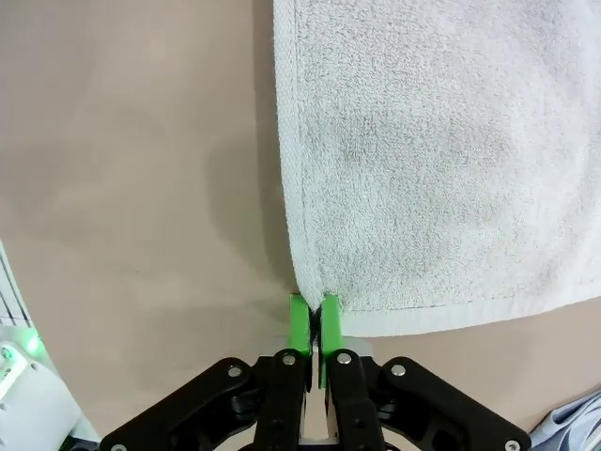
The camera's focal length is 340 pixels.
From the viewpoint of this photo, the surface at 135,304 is 14.9 cm away.
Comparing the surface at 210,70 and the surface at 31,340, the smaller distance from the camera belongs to the surface at 210,70.
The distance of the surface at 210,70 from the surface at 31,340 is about 40.6 cm.
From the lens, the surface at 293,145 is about 12.4 cm away.
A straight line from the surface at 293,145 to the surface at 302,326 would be 6.8 cm long.
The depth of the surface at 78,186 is 12.3 cm.
